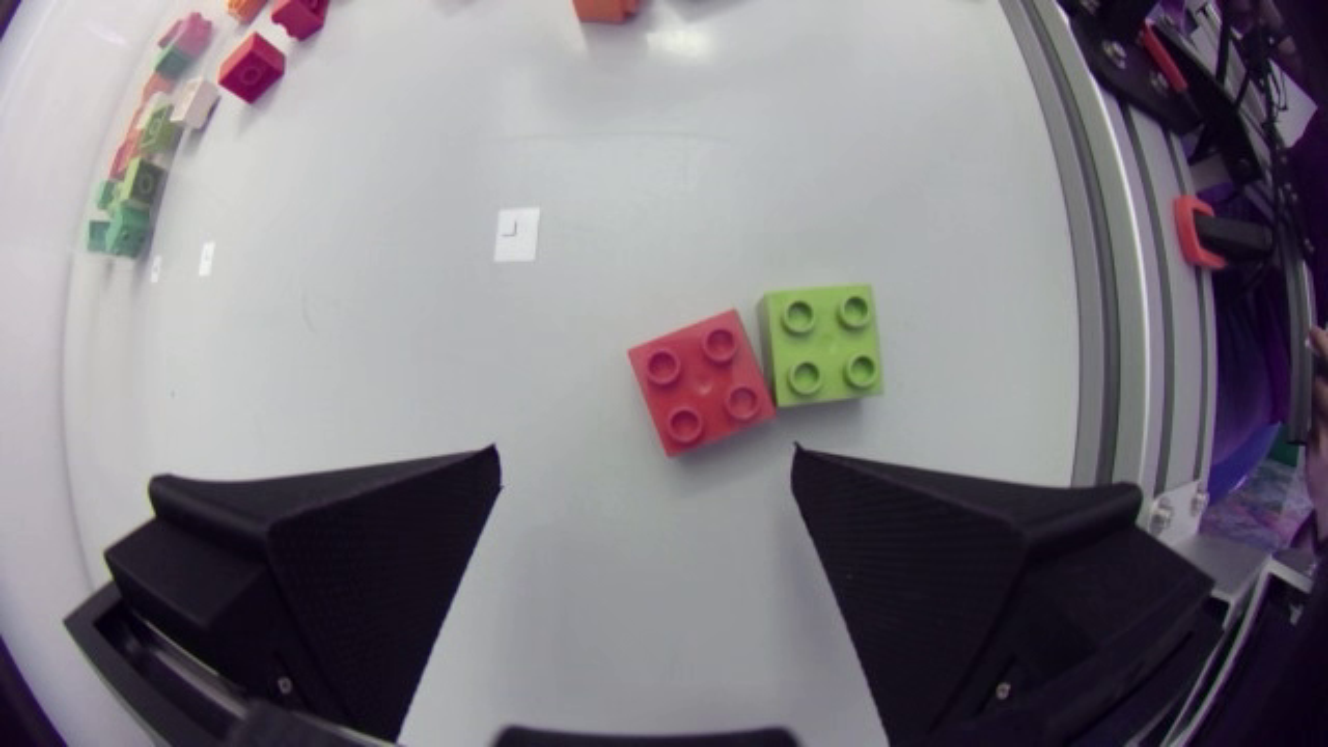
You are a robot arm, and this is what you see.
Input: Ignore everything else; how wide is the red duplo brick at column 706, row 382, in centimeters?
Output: 3.1 cm.
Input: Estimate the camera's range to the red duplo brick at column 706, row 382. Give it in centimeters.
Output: 12.2 cm.
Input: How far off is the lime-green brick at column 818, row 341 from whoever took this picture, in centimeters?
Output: 12.0 cm.
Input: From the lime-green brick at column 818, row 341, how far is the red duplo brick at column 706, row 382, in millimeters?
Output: 32 mm.
